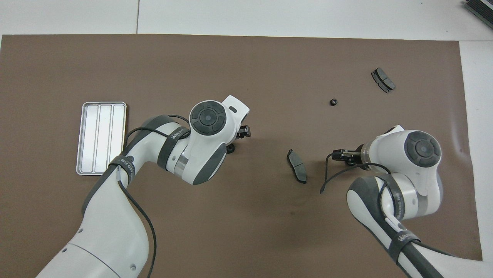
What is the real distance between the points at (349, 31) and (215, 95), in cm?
52.9
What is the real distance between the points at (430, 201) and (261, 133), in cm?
50.2
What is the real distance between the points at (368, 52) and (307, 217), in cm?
60.5
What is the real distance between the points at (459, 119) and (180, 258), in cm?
102.9
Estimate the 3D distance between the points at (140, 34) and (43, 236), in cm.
72.2
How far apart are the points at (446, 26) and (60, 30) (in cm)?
137.0
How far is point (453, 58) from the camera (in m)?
0.927
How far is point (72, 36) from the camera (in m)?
0.929
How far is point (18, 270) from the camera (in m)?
0.808
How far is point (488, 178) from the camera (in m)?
0.864
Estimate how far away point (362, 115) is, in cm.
89.2
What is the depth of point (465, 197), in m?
0.857
